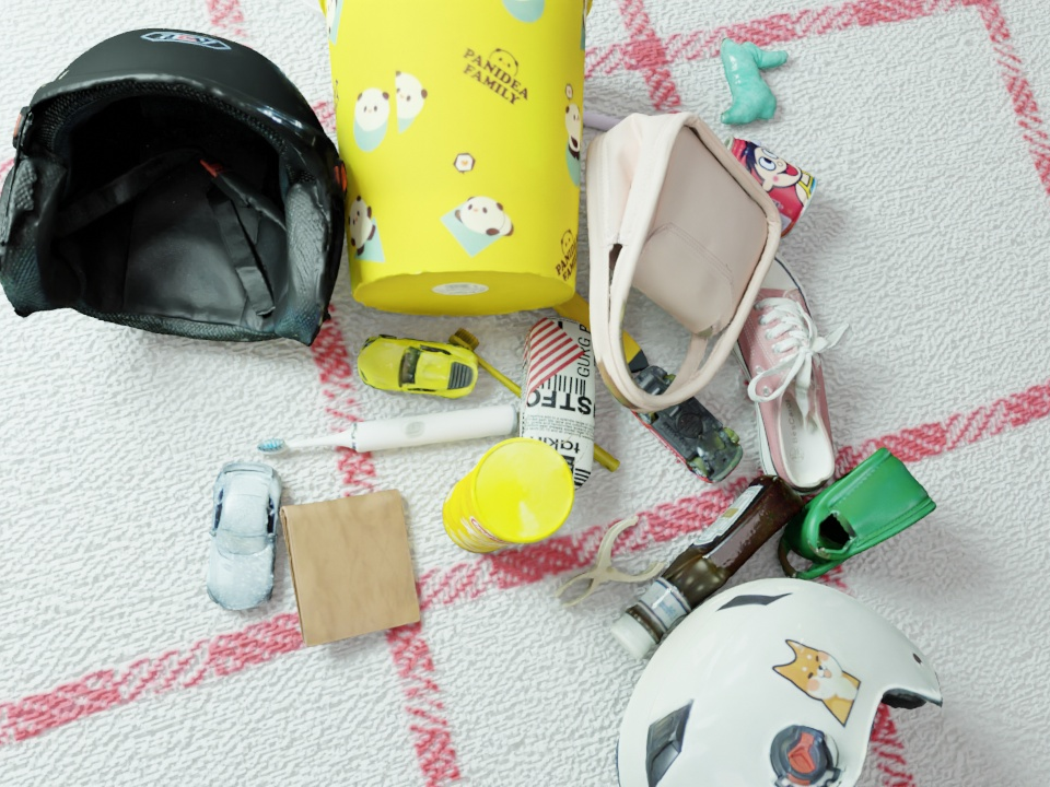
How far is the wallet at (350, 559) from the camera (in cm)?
82.7
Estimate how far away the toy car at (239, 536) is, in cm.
81.9
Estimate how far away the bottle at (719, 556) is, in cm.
86.4
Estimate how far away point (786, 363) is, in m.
0.866
